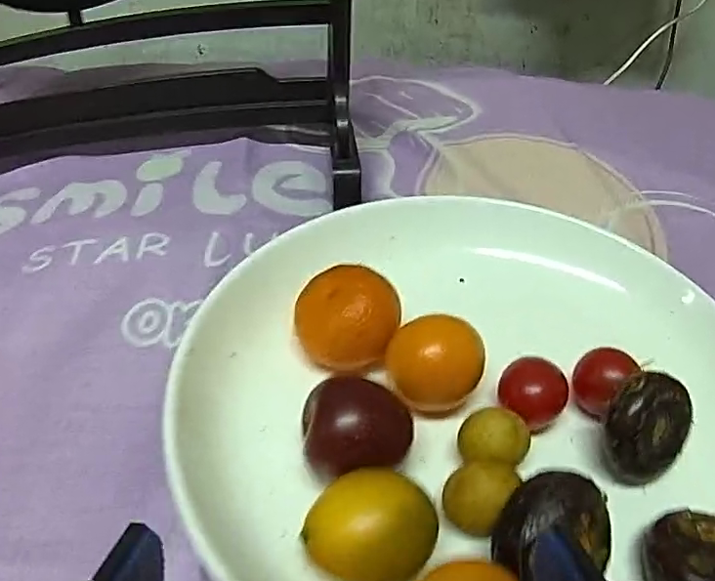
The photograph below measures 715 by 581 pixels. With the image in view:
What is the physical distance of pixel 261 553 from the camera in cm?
17.4

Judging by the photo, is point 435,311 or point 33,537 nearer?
point 33,537

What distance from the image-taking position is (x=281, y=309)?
0.261 m

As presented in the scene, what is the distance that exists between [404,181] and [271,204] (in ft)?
0.288

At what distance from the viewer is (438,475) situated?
213 millimetres

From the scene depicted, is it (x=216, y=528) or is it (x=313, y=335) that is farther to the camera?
(x=313, y=335)

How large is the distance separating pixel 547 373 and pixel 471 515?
0.067m

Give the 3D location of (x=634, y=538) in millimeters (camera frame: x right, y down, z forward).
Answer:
(103, 88, 191)

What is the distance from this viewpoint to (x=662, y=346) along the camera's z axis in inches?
10.33

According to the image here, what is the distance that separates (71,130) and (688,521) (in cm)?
41.7

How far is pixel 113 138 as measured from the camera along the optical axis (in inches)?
15.04

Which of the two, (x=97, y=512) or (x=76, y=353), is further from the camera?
(x=76, y=353)

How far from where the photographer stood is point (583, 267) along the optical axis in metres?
0.294

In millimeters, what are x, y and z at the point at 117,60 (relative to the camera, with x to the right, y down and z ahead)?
(-406, -410, 930)

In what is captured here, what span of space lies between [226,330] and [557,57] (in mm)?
971

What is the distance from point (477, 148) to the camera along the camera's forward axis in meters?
0.398

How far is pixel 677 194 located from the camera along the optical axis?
0.368m
